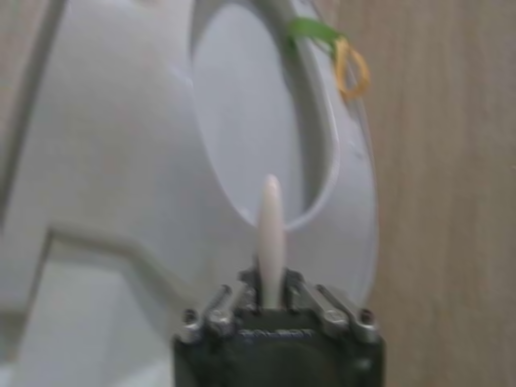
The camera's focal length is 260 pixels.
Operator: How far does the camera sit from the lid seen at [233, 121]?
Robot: 0.338 meters
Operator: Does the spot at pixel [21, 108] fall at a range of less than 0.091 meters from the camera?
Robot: no
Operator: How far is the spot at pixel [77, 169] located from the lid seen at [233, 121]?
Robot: 0.190 meters
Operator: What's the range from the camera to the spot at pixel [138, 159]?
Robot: 0.202 meters
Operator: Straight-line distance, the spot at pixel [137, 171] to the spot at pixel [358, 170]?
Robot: 0.271 meters
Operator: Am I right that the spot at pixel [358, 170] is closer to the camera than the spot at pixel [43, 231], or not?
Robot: no
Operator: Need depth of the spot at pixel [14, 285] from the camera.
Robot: 0.172 meters
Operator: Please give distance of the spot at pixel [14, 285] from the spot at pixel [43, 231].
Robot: 0.030 meters
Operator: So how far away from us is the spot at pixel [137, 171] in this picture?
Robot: 0.202 meters
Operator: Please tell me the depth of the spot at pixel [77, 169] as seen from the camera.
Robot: 0.184 meters
